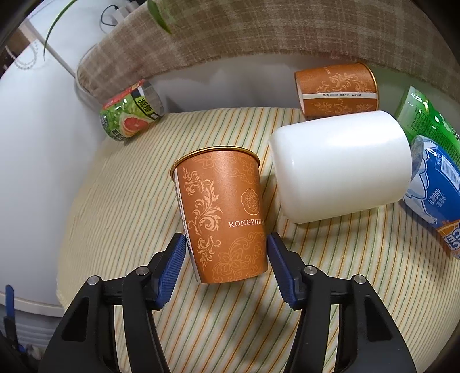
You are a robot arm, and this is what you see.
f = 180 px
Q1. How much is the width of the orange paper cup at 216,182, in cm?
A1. about 5.0 cm

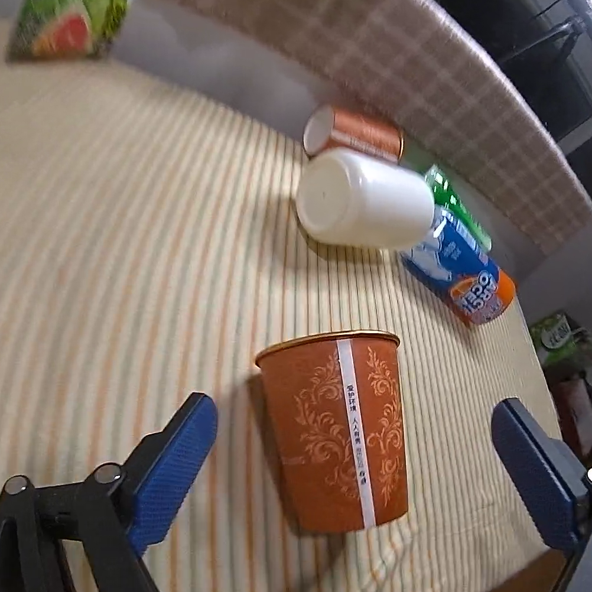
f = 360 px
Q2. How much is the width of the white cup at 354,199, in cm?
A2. about 6.5 cm

